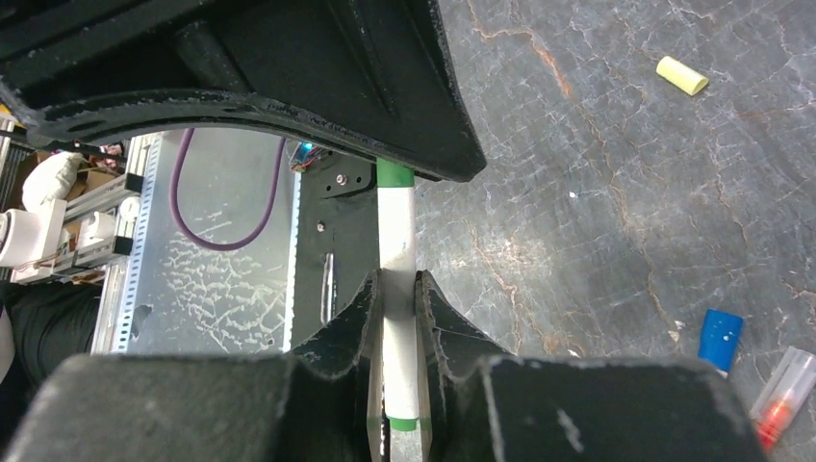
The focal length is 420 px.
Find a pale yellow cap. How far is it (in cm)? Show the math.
Location: (687, 79)
Edge pixels: (660, 61), (701, 88)
Apparent size = sqrt((701 - 660)^2 + (88 - 61)^2) = 49 px
Physical size ≈ 3.2 cm
Depth = focal length * physical size / apparent size = 420 * 3.2 / 49 = 27.4 cm
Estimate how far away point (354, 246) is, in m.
0.40
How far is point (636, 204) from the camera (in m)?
0.28
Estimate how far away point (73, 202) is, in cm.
78.3
